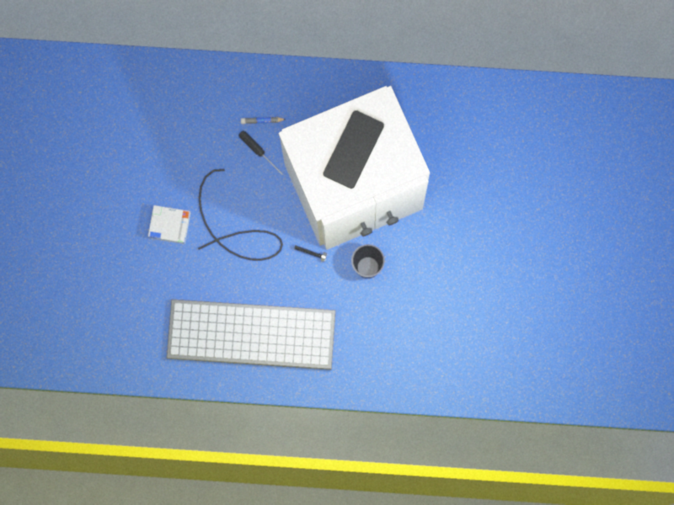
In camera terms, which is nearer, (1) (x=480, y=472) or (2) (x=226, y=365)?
(1) (x=480, y=472)

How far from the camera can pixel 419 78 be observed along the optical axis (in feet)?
13.467

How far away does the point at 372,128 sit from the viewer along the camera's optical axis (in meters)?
3.767

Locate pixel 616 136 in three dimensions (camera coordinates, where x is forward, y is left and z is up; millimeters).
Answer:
(4078, -616, 255)

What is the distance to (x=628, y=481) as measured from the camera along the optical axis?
367.3 centimetres

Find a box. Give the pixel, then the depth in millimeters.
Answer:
(168, 225), 4028 millimeters

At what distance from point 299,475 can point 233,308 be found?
1.286 feet

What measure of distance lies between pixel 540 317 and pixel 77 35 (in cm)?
153.0

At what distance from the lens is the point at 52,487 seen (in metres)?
4.596

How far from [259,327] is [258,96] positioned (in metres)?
0.520

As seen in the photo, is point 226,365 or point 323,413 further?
point 323,413

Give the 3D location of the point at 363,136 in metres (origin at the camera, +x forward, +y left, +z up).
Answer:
(3.764, -0.054, 0.236)

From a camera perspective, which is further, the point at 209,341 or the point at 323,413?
the point at 323,413

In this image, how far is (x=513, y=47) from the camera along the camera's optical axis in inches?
187.99

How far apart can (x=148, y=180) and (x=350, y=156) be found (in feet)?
1.786

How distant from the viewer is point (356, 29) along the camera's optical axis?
4.788 metres

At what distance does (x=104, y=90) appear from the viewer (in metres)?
4.108

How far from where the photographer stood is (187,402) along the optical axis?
4.628 m
